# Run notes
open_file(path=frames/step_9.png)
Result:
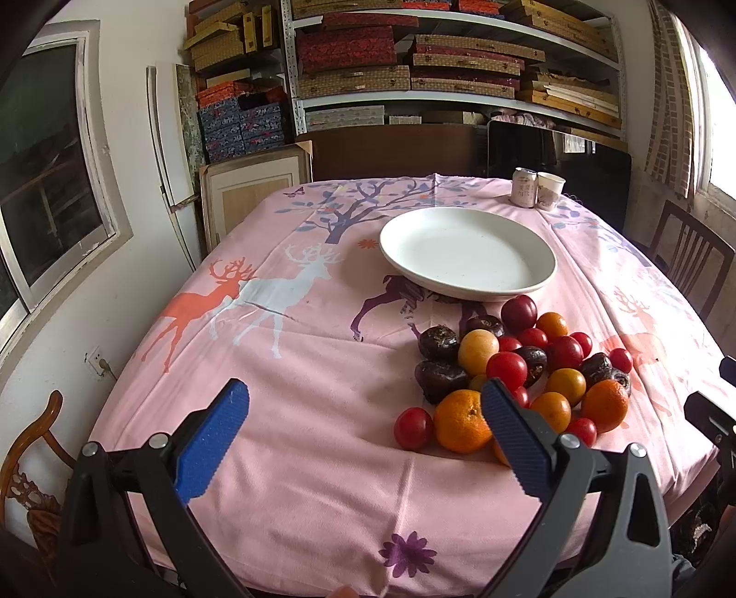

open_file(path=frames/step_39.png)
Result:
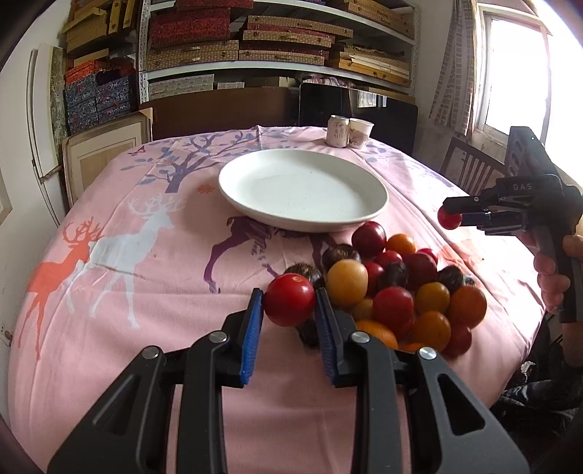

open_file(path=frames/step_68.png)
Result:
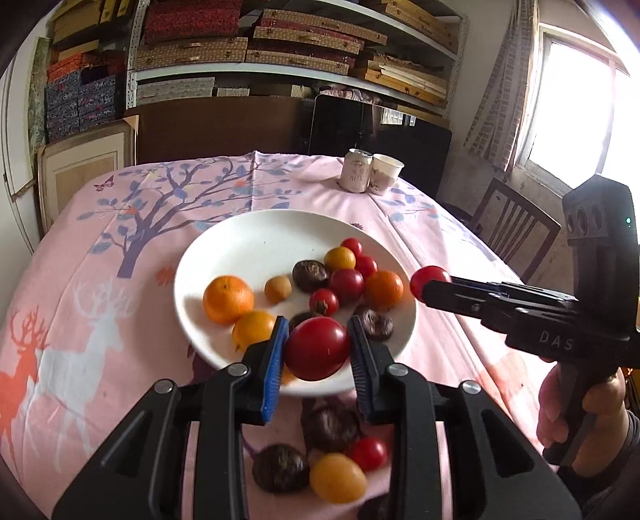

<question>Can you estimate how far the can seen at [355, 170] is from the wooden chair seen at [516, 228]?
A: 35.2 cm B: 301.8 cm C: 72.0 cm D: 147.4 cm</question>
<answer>C</answer>
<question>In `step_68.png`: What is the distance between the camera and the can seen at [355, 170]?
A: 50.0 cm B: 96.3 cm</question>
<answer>A</answer>
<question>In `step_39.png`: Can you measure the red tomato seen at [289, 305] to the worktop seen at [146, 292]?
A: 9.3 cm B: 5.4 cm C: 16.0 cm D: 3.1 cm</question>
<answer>C</answer>
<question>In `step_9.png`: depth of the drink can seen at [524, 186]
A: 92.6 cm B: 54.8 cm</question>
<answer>B</answer>
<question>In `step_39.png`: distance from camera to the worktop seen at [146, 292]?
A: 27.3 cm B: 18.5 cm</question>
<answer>B</answer>
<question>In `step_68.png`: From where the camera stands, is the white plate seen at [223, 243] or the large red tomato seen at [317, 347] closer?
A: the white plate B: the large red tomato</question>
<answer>B</answer>
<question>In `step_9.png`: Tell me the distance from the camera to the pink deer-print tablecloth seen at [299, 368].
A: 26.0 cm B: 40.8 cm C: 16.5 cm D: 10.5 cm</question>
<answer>A</answer>
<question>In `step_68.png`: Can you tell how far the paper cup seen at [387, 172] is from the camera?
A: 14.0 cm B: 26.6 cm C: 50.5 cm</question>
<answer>C</answer>
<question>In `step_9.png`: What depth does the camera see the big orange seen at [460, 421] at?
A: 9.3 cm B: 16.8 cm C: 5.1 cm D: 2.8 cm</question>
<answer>B</answer>
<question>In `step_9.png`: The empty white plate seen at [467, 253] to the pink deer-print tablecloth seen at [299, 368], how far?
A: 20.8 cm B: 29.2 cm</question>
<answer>B</answer>
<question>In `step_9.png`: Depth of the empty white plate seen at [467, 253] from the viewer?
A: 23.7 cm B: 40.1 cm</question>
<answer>B</answer>
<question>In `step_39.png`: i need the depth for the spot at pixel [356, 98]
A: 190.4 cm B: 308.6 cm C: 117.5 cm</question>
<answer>C</answer>
